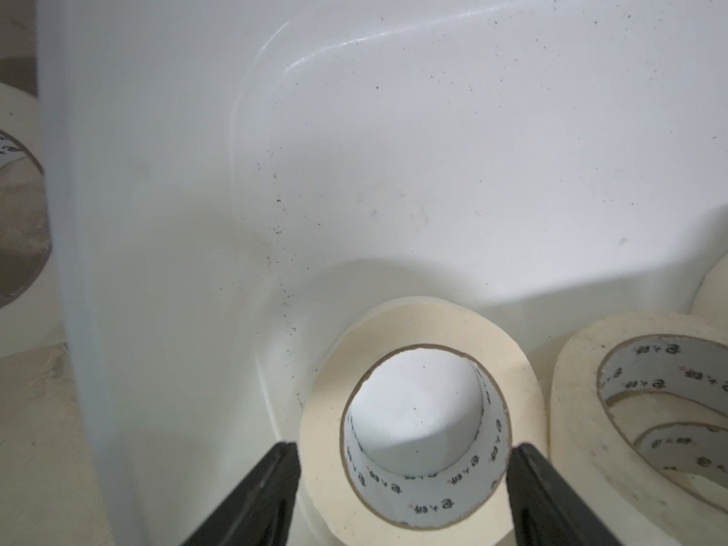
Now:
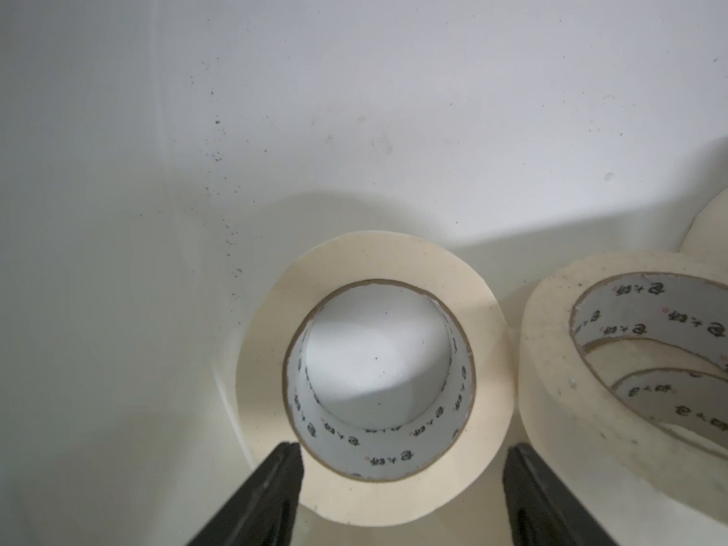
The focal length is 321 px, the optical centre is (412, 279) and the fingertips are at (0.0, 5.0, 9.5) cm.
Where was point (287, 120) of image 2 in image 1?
[338, 197]
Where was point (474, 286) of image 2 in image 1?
[509, 349]
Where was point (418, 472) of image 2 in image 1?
[460, 521]
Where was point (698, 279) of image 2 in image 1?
[711, 342]
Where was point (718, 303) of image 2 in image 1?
out of view
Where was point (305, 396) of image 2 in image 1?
[353, 446]
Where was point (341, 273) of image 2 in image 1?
[391, 339]
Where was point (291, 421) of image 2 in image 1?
[347, 474]
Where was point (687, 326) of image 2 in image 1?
[703, 383]
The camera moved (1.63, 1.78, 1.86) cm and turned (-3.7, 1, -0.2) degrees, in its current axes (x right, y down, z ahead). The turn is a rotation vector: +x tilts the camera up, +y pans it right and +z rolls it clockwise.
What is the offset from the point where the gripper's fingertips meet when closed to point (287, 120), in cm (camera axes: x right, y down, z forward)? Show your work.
Same point in image 1: (338, 197)
Lens distortion: small, but non-square pixels can throw off triangulation
Depth ≈ 15.1 cm
Right of the camera ≈ -5.8 cm
Down from the camera ≈ -7.0 cm
From the fingertips = (right, down, depth) - fingertips = (-5.8, -7.0, 15.1) - (0.0, 5.0, 9.5) = (-5.8, -12.0, 5.6) cm
Is that point where the fingertips would close? no
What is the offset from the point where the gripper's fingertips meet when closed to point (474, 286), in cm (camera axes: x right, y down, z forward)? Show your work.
Same point in image 1: (509, 349)
Lens distortion: small, but non-square pixels can throw off triangulation
Depth ≈ 13.0 cm
Right of the camera = (x - centre x) · depth / focal length = (474 - 412) · 13.0 / 321 = 2.5 cm
Down from the camera = (y - centre y) · depth / focal length = (286 - 279) · 13.0 / 321 = 0.3 cm
From the fingertips = (right, down, depth) - fingertips = (2.5, 0.3, 13.0) - (0.0, 5.0, 9.5) = (2.5, -4.7, 3.5) cm
Is that point where the fingertips would close? no
